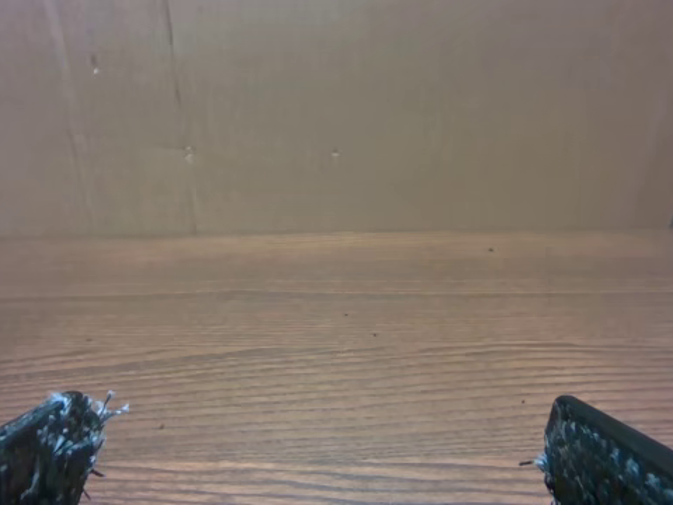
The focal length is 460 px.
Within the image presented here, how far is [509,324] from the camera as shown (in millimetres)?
438

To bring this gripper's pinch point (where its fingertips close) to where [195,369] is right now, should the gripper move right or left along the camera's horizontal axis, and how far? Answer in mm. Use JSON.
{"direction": "left", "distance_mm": 118}

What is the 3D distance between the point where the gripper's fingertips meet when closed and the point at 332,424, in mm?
252

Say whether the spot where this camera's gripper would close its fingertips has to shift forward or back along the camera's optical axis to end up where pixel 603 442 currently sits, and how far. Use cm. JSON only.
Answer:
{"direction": "back", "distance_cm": 1.7}

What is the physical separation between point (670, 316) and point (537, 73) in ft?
1.027

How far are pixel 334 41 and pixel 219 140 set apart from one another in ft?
0.621

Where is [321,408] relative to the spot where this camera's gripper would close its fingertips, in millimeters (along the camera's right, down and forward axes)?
(-9, 84, 249)

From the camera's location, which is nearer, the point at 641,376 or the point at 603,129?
the point at 641,376

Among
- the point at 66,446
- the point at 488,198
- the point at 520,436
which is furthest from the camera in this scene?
the point at 488,198

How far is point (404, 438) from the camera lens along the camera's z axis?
0.319 metres

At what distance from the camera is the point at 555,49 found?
547mm

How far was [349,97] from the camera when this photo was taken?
22.31 inches

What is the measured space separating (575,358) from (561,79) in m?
0.356

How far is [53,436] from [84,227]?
63.8 centimetres

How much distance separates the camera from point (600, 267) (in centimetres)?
53.8

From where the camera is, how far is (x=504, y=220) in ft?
2.102

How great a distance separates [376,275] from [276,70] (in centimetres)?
27.6

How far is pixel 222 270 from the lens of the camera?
0.542 meters

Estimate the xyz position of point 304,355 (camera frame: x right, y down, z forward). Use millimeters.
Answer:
(-28, 91, 401)

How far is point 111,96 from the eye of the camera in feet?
1.835

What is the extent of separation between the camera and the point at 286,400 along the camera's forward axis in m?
0.352

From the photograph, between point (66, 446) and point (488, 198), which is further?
point (488, 198)

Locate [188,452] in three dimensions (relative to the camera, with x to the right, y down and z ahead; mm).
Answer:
(-102, 137, 310)

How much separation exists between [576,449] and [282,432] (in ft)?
0.881

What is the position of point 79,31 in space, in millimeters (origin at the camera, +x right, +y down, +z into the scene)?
(-306, -262, 528)

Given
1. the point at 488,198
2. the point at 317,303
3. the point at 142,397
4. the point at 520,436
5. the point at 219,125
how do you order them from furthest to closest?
the point at 488,198
the point at 219,125
the point at 317,303
the point at 142,397
the point at 520,436
